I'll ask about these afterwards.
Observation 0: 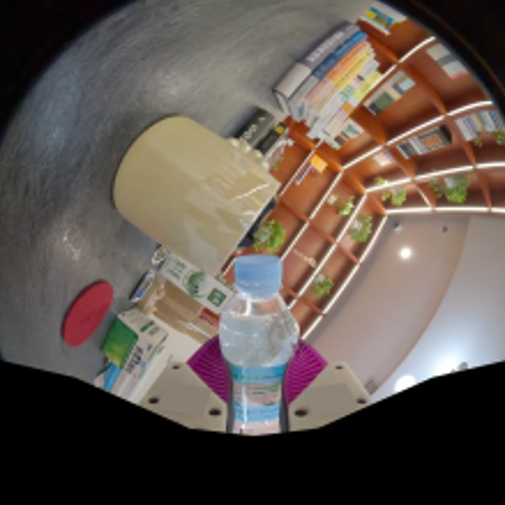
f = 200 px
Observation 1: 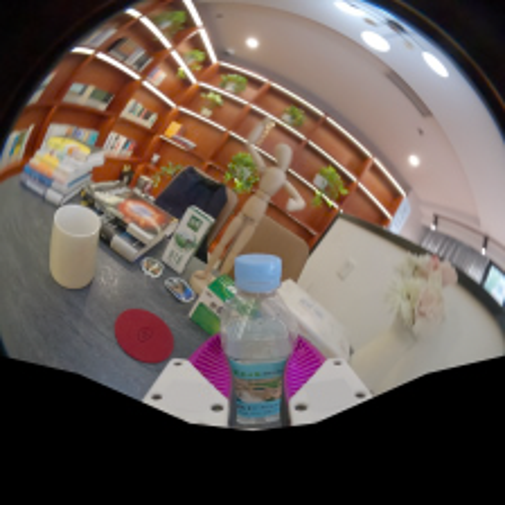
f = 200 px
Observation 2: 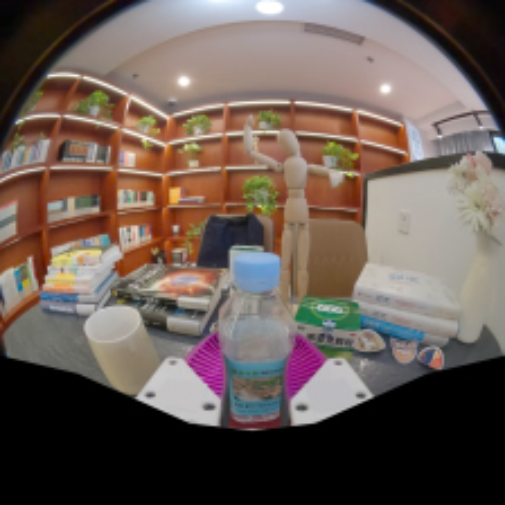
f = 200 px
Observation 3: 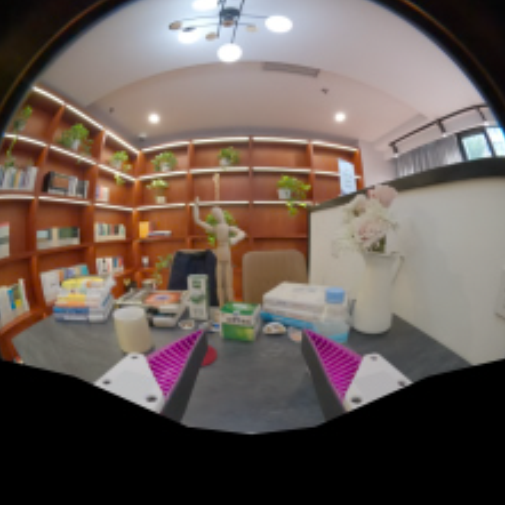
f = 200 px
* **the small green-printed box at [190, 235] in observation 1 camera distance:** 0.361 metres.
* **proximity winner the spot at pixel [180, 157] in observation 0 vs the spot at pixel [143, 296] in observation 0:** The spot at pixel [180, 157] in observation 0.
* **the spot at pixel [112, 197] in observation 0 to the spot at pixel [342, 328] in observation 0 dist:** 2.478 metres.
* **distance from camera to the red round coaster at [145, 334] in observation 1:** 0.217 metres.
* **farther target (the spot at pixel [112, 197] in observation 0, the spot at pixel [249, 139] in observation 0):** The spot at pixel [249, 139] in observation 0.
